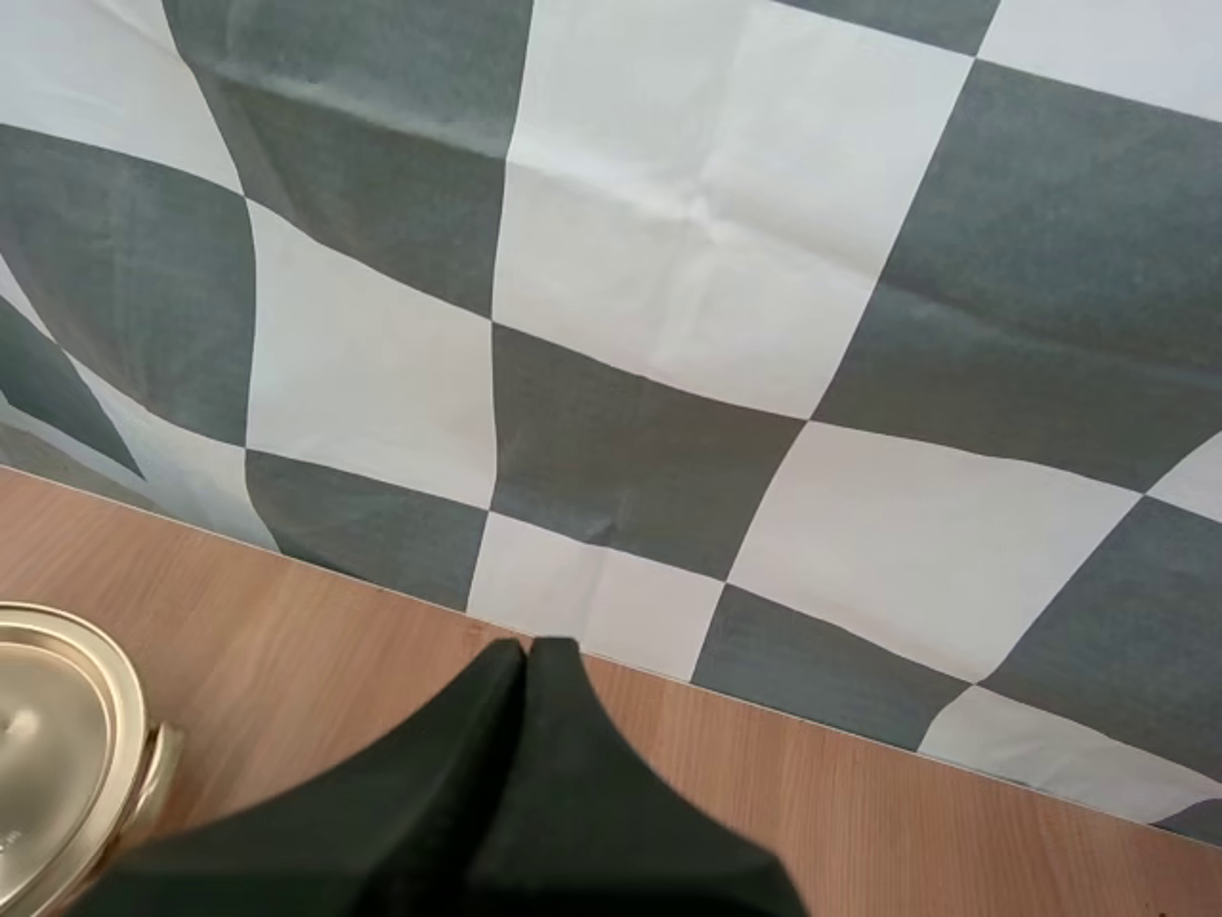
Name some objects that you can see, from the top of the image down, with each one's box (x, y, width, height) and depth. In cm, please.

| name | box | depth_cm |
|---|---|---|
| checkered cloth | [0, 0, 1222, 842] | 31.1 |
| gold metal pot lid | [0, 604, 149, 313] | 35.2 |

